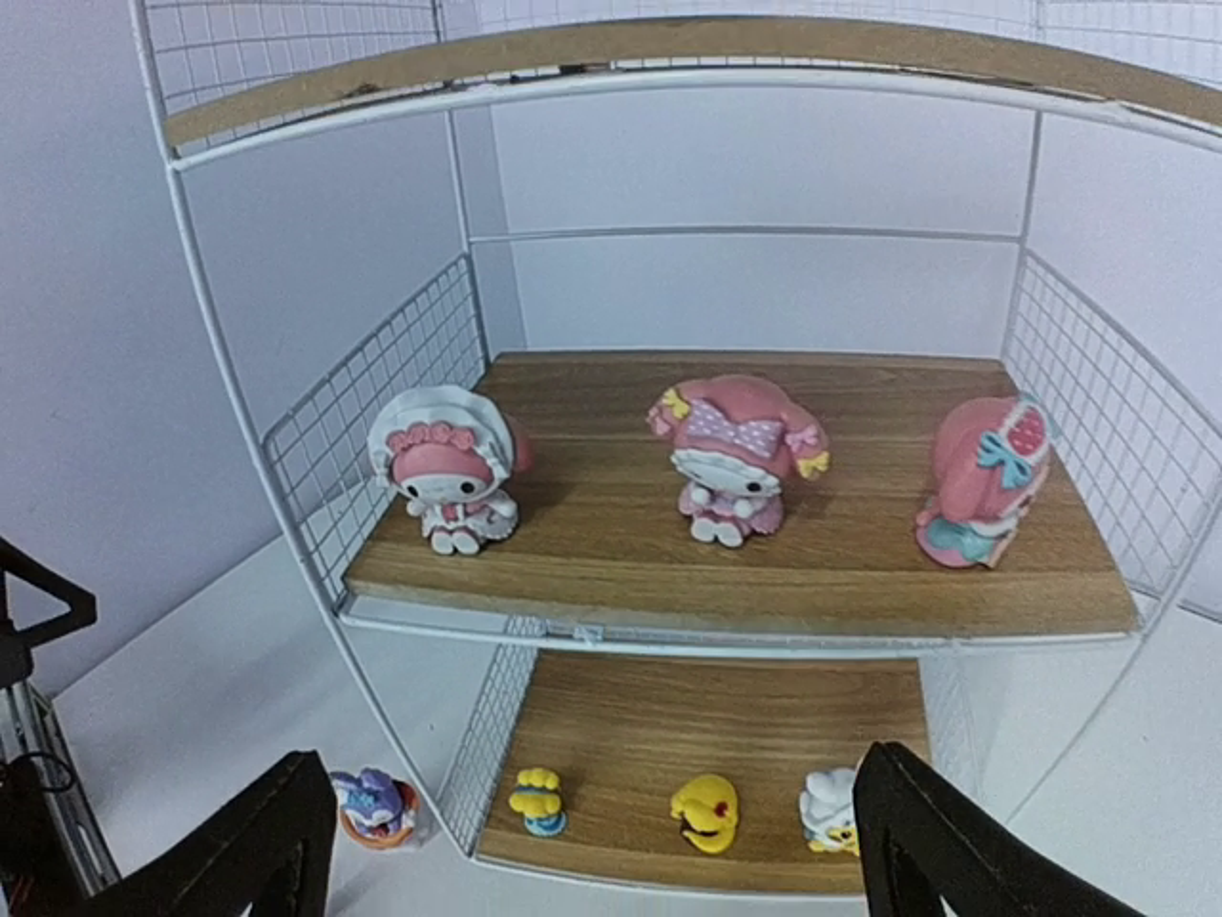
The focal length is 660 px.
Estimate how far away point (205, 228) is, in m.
0.506
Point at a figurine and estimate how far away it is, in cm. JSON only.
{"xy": [739, 438], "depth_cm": 19.2}
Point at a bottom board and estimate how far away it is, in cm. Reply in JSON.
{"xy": [625, 726], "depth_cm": 42.8}
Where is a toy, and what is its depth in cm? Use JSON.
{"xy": [990, 444], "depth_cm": 17.0}
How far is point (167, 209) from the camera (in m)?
0.468
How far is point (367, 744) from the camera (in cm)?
44.1
